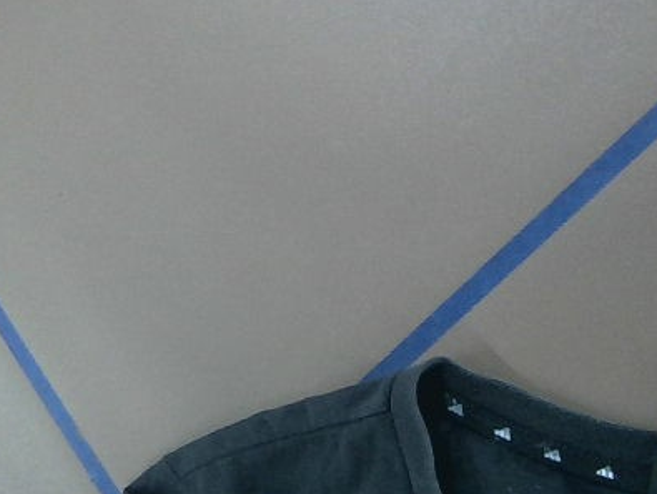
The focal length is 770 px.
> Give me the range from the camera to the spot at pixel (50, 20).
about 42.5 cm
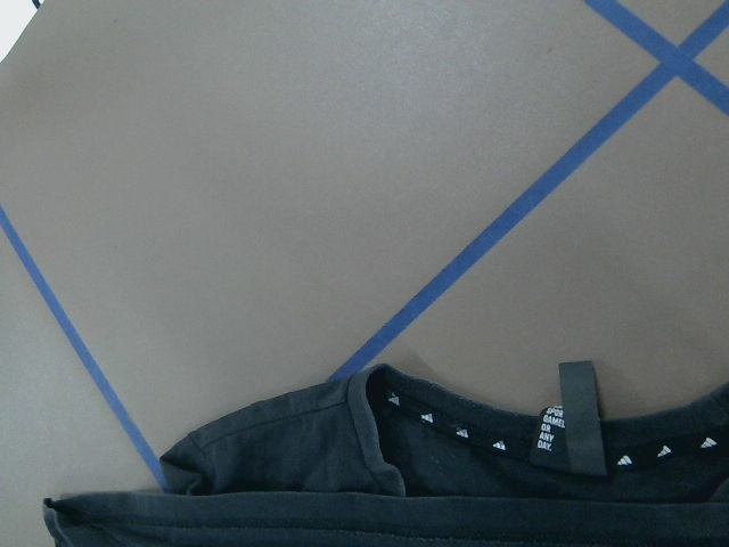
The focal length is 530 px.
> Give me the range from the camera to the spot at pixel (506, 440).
about 27.2 cm
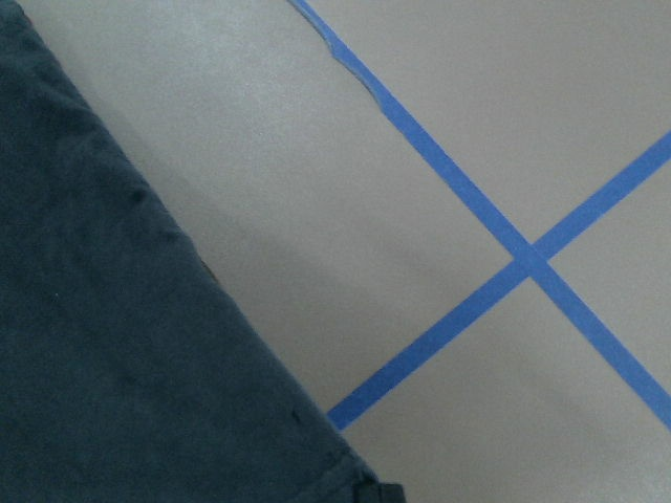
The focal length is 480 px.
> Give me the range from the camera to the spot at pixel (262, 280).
about 23.1 cm
